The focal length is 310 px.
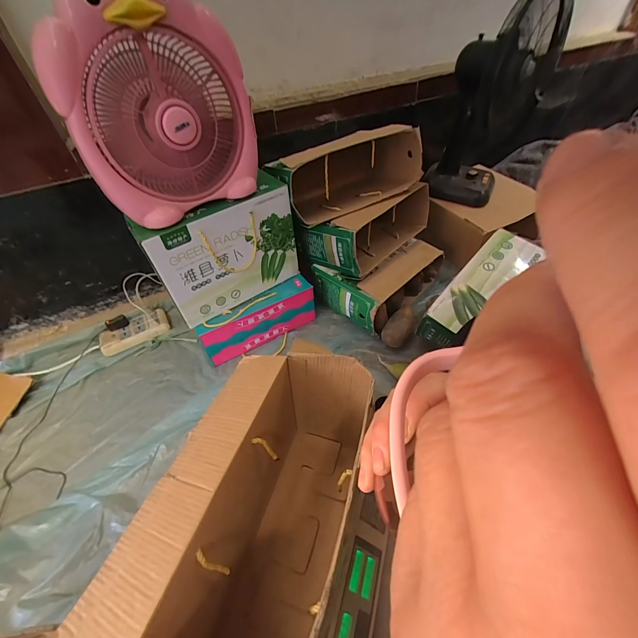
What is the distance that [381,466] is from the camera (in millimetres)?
171

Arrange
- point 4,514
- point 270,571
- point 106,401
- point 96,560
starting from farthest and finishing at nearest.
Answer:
point 106,401
point 4,514
point 96,560
point 270,571

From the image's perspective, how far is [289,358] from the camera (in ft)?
1.454

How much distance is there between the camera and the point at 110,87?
58.1 centimetres

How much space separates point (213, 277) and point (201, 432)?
45.5cm

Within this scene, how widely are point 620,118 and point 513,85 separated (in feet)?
4.787

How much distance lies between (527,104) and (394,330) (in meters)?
0.805

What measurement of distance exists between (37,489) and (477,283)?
1.132 meters

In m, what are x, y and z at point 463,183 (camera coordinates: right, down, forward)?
(0.518, -0.485, 1.108)

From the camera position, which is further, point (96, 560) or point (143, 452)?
point (143, 452)

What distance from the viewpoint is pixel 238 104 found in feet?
2.077

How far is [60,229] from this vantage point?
82.4cm

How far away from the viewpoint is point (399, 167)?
37.41 inches

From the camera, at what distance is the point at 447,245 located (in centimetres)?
111.0

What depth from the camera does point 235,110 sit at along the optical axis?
651mm

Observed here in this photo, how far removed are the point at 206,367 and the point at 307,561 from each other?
551mm

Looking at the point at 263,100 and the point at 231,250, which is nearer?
the point at 231,250

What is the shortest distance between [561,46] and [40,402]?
1.741 m

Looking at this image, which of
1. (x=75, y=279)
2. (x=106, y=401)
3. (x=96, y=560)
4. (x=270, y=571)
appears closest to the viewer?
(x=270, y=571)

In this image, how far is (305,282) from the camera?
901 mm

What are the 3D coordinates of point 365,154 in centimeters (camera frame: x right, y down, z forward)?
(12.8, -45.0, 84.6)

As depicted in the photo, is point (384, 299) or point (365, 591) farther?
point (384, 299)

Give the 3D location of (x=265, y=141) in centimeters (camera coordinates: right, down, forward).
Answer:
(-16.7, -55.3, 96.7)
